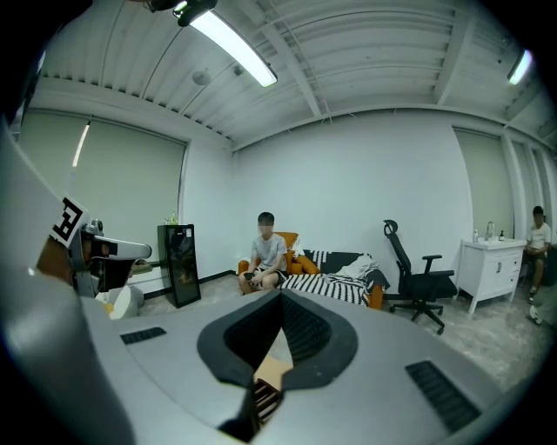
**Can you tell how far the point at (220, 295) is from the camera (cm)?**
around 171.2cm

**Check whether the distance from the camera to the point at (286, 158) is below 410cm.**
yes

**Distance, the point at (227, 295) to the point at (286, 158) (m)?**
around 2.365m

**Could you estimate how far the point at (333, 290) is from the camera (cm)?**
around 115.2cm

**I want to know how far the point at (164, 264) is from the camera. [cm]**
around 127.9cm

